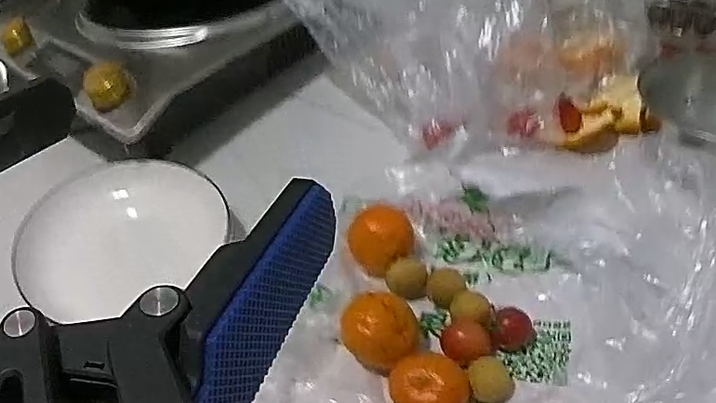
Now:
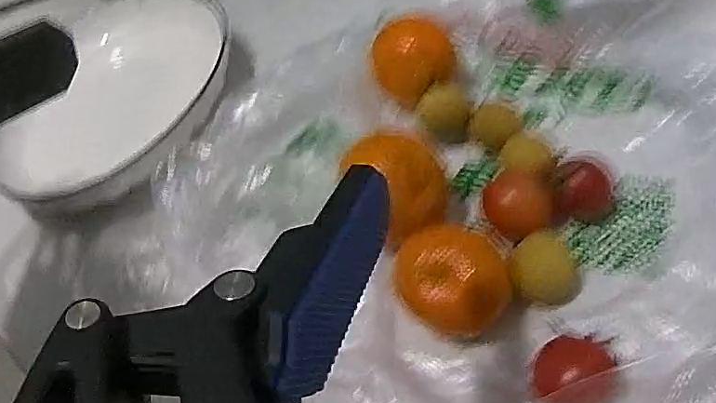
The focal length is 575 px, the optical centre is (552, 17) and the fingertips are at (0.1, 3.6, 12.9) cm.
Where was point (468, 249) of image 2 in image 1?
[439, 368]
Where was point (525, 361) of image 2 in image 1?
out of view
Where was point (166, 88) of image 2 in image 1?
[181, 246]
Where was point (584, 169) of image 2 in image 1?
[510, 316]
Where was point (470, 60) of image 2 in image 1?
[421, 238]
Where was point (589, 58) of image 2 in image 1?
[508, 235]
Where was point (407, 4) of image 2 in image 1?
[371, 194]
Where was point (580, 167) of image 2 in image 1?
[507, 314]
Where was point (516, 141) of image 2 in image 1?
[462, 296]
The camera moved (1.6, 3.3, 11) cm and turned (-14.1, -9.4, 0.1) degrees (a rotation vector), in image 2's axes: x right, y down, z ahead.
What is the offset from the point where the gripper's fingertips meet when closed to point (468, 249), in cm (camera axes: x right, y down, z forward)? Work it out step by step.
In image 1: (439, 368)
Lens distortion: too large to triangulate
Depth ≈ 17.5 cm
Right of the camera ≈ -2.7 cm
Down from the camera ≈ 7.6 cm
Offset = (right, down, depth) - fingertips = (-2.7, 7.6, 17.5) - (0.1, 3.6, 12.9) = (-2.8, 4.0, 4.6) cm
Between the fingers? no
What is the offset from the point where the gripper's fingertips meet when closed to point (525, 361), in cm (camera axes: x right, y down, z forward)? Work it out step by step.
In image 1: out of view, so can't triangulate
Depth ≈ 17.2 cm
Right of the camera ≈ -0.9 cm
Down from the camera ≈ 11.8 cm
Offset = (right, down, depth) - fingertips = (-0.9, 11.8, 17.2) - (0.1, 3.6, 12.9) = (-1.0, 8.2, 4.3) cm
Between the fingers? no
